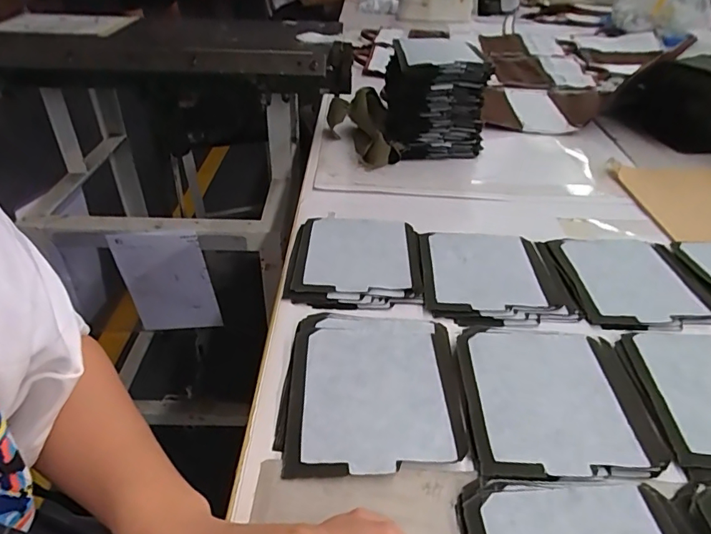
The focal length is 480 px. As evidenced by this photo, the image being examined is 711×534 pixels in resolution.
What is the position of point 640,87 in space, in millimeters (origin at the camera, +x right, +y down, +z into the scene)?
(521, -330, 871)

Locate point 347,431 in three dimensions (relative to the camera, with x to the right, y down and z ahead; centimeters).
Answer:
(-0.6, 11.7, 33.9)

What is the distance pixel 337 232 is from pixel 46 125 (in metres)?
0.619

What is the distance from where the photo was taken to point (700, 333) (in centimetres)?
43.8

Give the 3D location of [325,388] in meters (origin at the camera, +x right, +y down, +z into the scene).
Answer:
(-0.023, 0.095, 0.371)

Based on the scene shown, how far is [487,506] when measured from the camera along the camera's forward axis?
29.9 centimetres

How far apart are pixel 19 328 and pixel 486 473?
29.2cm

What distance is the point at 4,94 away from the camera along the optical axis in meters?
0.690

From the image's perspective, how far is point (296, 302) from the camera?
1.500ft

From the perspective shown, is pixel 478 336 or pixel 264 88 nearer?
pixel 478 336

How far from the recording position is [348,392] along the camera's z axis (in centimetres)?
36.9

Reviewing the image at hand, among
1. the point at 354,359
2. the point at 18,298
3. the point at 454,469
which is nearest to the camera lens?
the point at 18,298

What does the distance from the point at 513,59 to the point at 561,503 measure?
1111 millimetres

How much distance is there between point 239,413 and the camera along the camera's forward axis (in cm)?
103.5

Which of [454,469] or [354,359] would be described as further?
[354,359]

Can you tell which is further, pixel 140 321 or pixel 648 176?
pixel 140 321

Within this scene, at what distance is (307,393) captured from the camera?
1.201 ft

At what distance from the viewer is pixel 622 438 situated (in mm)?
347

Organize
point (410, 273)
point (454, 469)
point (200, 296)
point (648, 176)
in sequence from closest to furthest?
point (454, 469) → point (410, 273) → point (648, 176) → point (200, 296)

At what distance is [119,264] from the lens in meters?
0.781

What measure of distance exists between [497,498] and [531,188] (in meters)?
0.459

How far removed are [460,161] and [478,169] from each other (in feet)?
0.095

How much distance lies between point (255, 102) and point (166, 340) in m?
0.698
